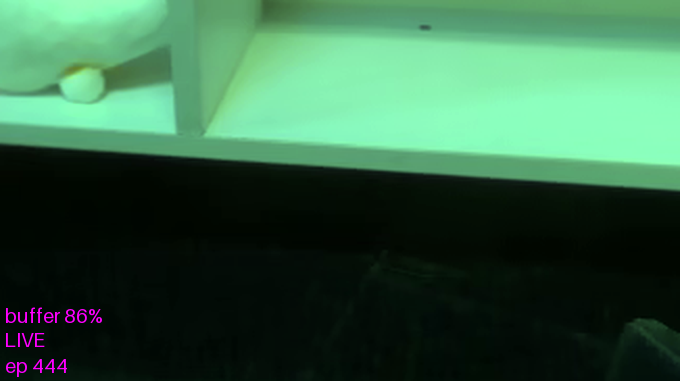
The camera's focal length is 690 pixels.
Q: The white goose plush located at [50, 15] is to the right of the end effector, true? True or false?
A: False
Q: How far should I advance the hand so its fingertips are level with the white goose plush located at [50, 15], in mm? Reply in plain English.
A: 241 mm forward.
